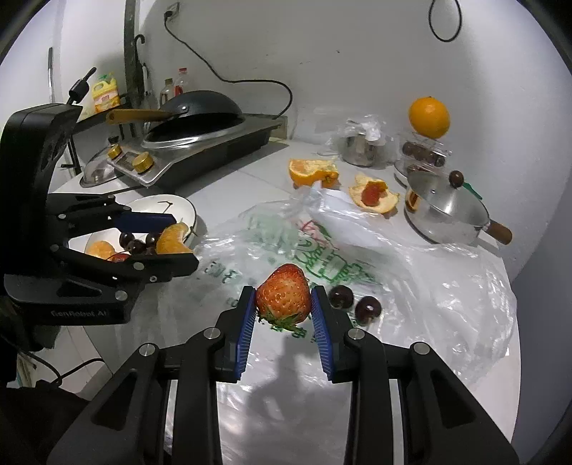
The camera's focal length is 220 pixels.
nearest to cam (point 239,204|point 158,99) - Point 239,204
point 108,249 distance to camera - 22.7 centimetres
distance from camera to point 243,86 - 61.9 centimetres
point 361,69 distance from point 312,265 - 53.3 centimetres
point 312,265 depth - 25.8 centimetres
